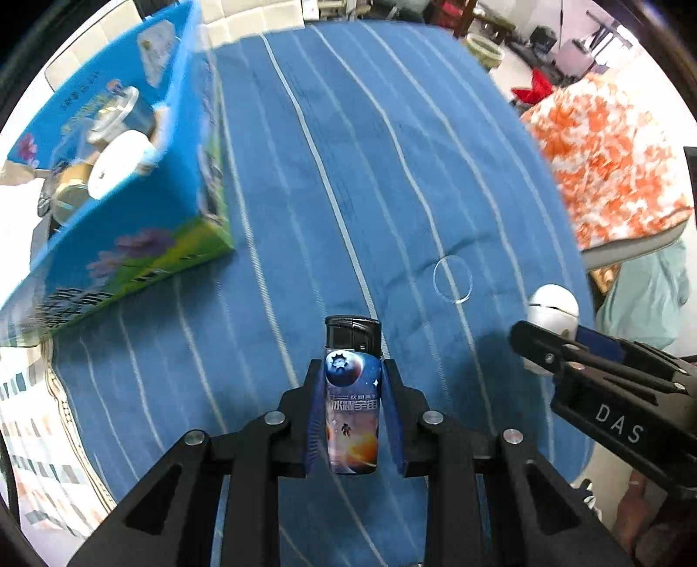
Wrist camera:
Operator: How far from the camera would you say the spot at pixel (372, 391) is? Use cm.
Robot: 10.2 centimeters
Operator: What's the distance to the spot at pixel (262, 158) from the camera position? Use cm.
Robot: 19.3 centimeters
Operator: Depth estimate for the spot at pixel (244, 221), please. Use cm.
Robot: 18.7 centimeters
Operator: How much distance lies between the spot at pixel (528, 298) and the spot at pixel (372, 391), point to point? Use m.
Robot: 0.185 meters
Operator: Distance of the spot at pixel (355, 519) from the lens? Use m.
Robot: 0.171 meters
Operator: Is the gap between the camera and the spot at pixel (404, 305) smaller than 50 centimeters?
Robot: yes
